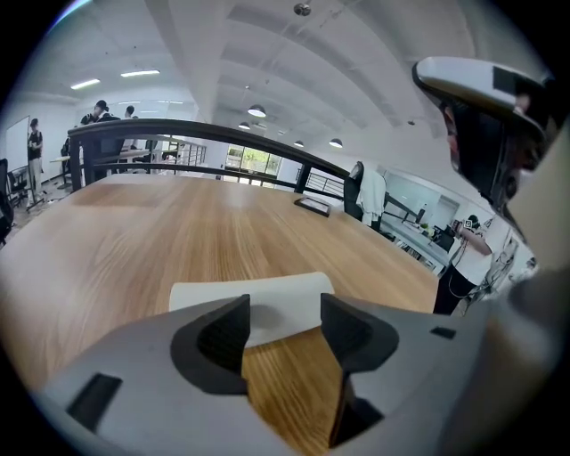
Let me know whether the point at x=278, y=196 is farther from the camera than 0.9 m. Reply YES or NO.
NO
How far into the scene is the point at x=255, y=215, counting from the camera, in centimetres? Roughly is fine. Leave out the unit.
36
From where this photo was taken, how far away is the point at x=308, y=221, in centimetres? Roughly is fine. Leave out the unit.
43
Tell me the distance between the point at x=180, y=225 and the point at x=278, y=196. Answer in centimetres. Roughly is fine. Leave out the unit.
47
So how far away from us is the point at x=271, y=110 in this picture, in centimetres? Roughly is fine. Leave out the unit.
443
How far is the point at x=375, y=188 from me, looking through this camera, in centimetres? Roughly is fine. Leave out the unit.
84
